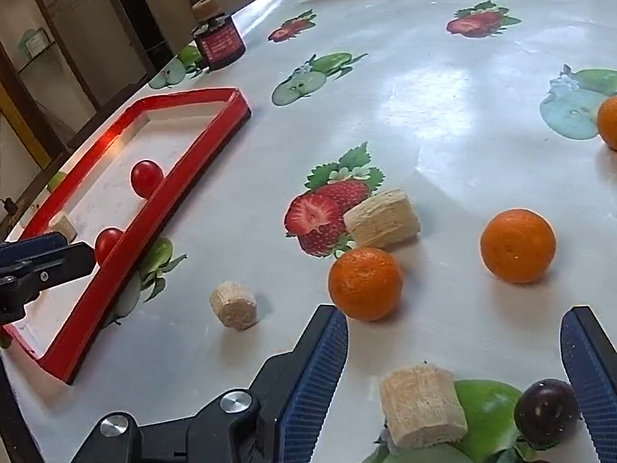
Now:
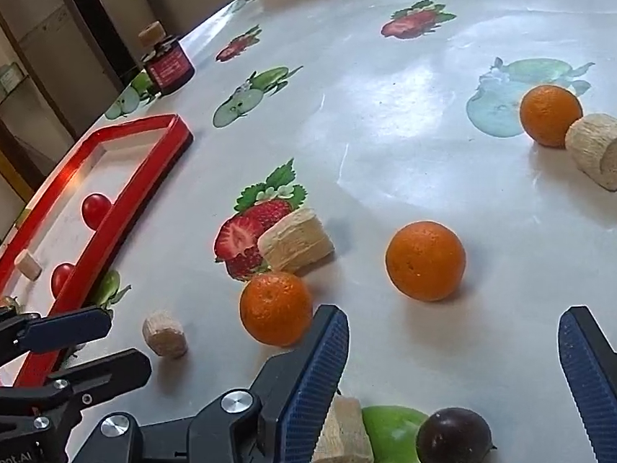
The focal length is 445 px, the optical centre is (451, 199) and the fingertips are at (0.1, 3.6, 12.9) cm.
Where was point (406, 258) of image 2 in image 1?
[505, 242]
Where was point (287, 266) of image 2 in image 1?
[374, 243]
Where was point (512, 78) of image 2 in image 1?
[581, 86]
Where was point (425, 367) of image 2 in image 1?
[515, 344]
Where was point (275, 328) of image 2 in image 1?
[369, 303]
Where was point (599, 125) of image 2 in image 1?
out of view
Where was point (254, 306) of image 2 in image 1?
[348, 279]
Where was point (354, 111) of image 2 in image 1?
[428, 102]
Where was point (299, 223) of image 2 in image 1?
[390, 202]
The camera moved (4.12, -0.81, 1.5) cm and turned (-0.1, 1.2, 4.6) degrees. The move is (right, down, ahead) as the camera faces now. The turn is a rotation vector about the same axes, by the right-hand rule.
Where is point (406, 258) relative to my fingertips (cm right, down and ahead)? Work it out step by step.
In image 1: (505, 242)
Lens distortion: small
With the camera's turn undone = (505, 242) rotated by (0.1, -1.2, -4.6) degrees = (499, 237)
Shift in x = 499 − 406 = 93 px
Pixels from centre = 499 − 451 = 48 px
Depth = (focal length × move right − pixels from centre × move ahead) ÷ shift = (445 × 4.12 − 48 × 1.5) ÷ 93 = (1833.4 − 72) ÷ 93 = 1761.4 ÷ 93 = 18.9 cm
Right of the camera = (x − centre x) × depth ÷ focal length = (406 − 451) × 18.9 ÷ 445 = -1.9 cm
Down from the camera = (y − centre y) × depth ÷ focal length = (258 − 199) × 18.9 ÷ 445 = 2.5 cm
From the fingertips = (right, down, depth) − fingertips = (-1.9, 2.5, 18.9) − (0.1, 3.6, 12.9) = (-2.0, -1.1, 6.0) cm
Between the fingers? no
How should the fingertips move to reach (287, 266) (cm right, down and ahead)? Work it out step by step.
In image 1: (374, 243)
Lens distortion: too large to triangulate
Depth ≈ 22.0 cm
Right of the camera ≈ -8.6 cm
Down from the camera ≈ 3.5 cm
From the fingertips = (right, down, depth) − fingertips = (-8.6, 3.5, 22.0) − (0.1, 3.6, 12.9) = (-8.7, -0.1, 9.1) cm
Between the fingers? no
